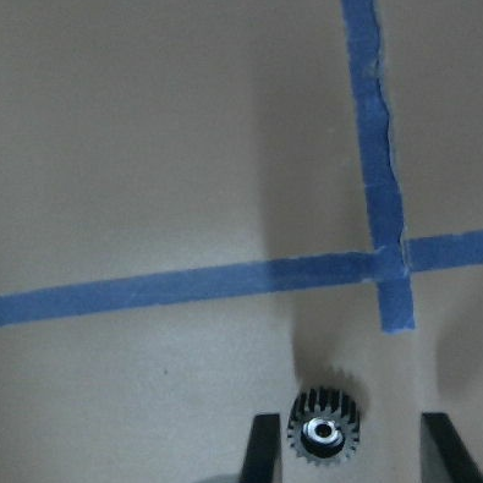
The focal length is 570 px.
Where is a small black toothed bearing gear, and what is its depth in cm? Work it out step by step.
Location: (323, 428)
Endpoints: (323, 388), (323, 464)
Span in pixels = 464 - 388 = 76 px
True span ≈ 2.2 cm
Depth = focal length × true span / span in pixels = 570 × 2.2 / 76 = 16.5 cm
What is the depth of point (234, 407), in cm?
18.0
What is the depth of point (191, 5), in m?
0.149
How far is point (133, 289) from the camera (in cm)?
17.2
